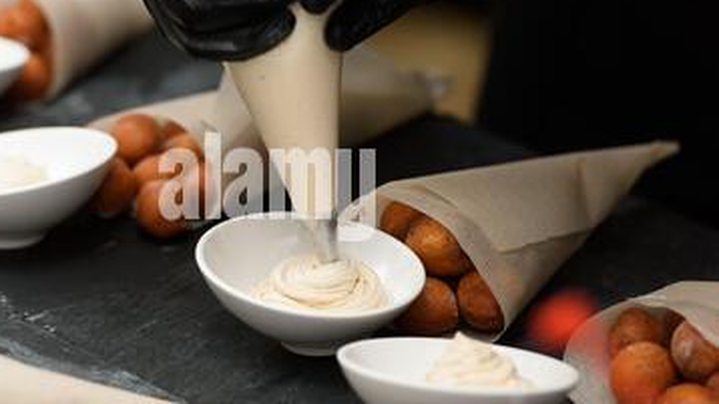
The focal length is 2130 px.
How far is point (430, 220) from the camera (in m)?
1.240
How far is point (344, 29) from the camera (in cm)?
120.5
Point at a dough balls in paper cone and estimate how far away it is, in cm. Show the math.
Location: (235, 125)
Opposite edges: (91, 125), (428, 89)
Size in the image = √((428 - 91)² + (125 - 89)²) = 339 px
True size ≈ 23.6 cm
Distance = focal length × true size / size in the image = 2130 × 23.6 / 339 = 148.3 cm
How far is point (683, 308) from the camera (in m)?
1.174
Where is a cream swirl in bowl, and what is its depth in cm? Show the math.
Location: (322, 286)
Opposite edges: (262, 282), (382, 288)
Size in the image = √((382 - 262)² + (288 - 282)²) = 120 px
True size ≈ 6.8 cm
Distance = focal length × true size / size in the image = 2130 × 6.8 / 120 = 120.7 cm
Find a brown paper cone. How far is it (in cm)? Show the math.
Location: (521, 212)
Opposite edges: (344, 216), (673, 151)
Size in the image = √((673 - 344)² + (216 - 151)²) = 335 px
True size ≈ 20.1 cm
Distance = focal length × true size / size in the image = 2130 × 20.1 / 335 = 127.8 cm
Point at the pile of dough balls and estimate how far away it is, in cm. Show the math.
Location: (442, 278)
Opposite edges: (394, 202), (478, 330)
Size in the image = √((478 - 394)² + (330 - 202)²) = 153 px
True size ≈ 8.9 cm
Distance = focal length × true size / size in the image = 2130 × 8.9 / 153 = 123.9 cm
